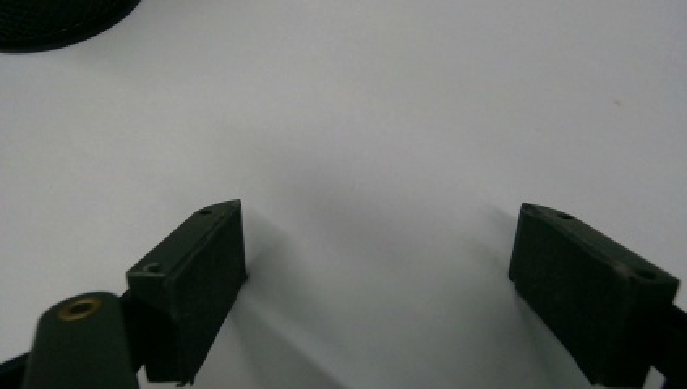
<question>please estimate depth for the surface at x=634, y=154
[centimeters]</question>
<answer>Depth: 12.4 centimeters.</answer>
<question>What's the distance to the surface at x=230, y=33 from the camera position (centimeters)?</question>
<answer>About 15.3 centimeters.</answer>
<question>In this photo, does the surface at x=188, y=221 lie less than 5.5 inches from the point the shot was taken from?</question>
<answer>Yes.</answer>
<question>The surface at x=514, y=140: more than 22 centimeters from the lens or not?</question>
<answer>No.</answer>
